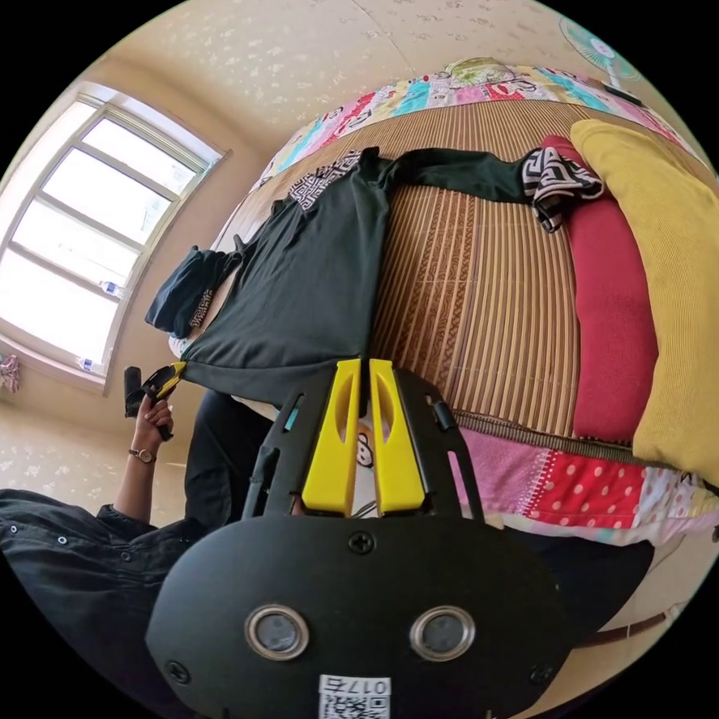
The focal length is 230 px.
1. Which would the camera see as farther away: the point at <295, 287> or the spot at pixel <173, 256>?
spot at pixel <173, 256>
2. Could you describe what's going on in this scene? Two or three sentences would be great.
A dark long-sleeved garment with patterned trim is spread out on a bed covered by a striped woven mat, with folded fabric items lying to the right. A person in dark clothing is beside the bed, holding a yellow and black gripper, while another such gripper fills the foreground. There is a bright window on the left and a fan at the upper right.
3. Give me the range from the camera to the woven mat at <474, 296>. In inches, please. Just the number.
8
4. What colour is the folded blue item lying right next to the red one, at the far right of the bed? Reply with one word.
Yellow
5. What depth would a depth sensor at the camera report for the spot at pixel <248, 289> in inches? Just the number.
18
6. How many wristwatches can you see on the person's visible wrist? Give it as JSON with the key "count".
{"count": 1}
